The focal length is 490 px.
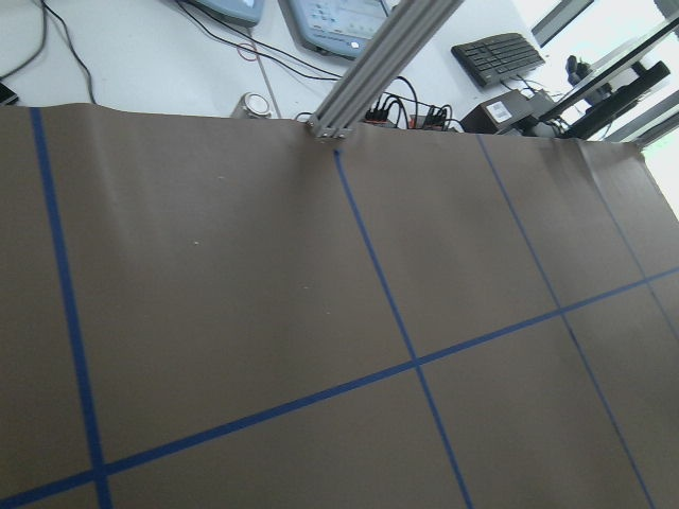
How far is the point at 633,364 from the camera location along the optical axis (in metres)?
0.978

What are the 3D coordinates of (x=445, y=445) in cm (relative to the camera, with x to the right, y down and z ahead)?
(13.8, 24.8, 64.5)

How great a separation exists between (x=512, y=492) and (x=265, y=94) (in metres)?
0.758

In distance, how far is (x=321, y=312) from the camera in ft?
2.072

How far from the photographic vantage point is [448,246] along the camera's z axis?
2.697 feet

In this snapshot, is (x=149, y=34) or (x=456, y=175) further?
(x=456, y=175)

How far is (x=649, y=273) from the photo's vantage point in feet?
3.894

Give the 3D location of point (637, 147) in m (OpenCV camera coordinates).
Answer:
(0.910, -0.333, 1.502)

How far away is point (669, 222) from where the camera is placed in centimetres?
139.3

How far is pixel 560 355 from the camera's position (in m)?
0.859

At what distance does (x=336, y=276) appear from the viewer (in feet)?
2.194

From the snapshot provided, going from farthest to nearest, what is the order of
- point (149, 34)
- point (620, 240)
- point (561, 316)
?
1. point (620, 240)
2. point (561, 316)
3. point (149, 34)

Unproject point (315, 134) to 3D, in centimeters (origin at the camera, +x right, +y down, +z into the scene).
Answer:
(-3.7, -18.8, 75.4)

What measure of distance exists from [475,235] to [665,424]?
537 millimetres

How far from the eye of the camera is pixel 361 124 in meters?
0.833

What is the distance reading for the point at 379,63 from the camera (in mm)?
654

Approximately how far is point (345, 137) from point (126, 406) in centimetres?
50.7

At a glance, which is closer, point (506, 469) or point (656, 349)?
point (506, 469)

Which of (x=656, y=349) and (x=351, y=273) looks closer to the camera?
(x=351, y=273)

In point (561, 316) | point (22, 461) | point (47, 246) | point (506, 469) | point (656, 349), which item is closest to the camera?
point (22, 461)

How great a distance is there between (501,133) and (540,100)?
0.255 m

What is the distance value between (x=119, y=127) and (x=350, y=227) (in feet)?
1.079

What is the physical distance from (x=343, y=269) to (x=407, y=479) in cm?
27.7
